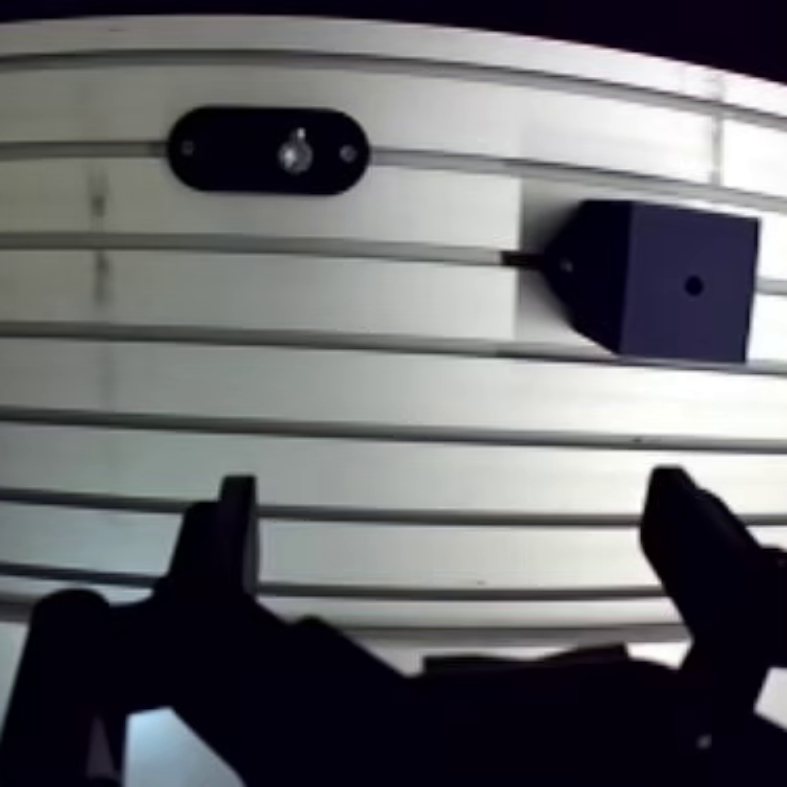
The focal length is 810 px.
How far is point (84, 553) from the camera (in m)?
0.47
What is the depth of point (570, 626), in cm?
48.1
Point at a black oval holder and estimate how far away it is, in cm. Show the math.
Pixel: (225, 153)
Opposite edges: (166, 146), (369, 154)
Size in pixels = sqrt((369 - 166)^2 + (154 - 146)^2) = 203 px
Real size ≈ 10.5 cm
Distance from the camera = focal length * real size / size in pixels = 810 * 10.5 / 203 = 41.9 cm
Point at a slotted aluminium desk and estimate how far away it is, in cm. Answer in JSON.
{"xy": [266, 430], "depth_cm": 45.0}
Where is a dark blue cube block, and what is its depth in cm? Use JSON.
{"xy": [626, 294], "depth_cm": 35.7}
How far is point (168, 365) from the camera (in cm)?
43.7
